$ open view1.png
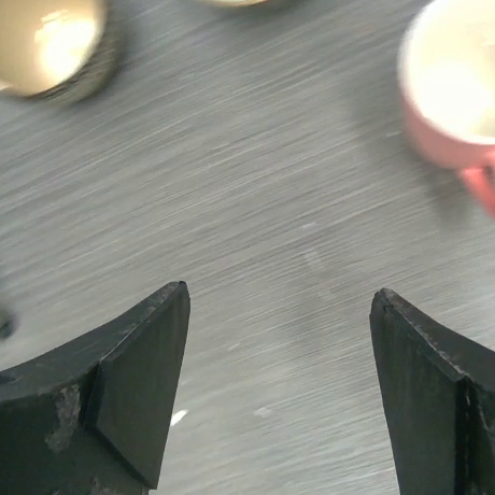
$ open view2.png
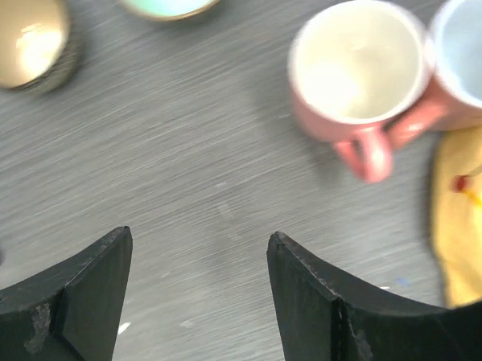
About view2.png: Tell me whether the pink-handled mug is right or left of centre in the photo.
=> right
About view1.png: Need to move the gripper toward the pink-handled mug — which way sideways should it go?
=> right
